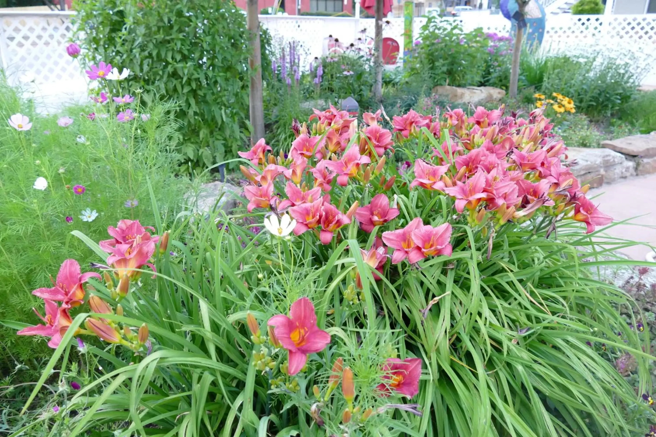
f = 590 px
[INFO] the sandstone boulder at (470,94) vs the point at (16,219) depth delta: 3.07 m
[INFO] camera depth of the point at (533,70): 5.25 m
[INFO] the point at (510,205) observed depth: 1.53 m
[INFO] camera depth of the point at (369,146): 1.74 m
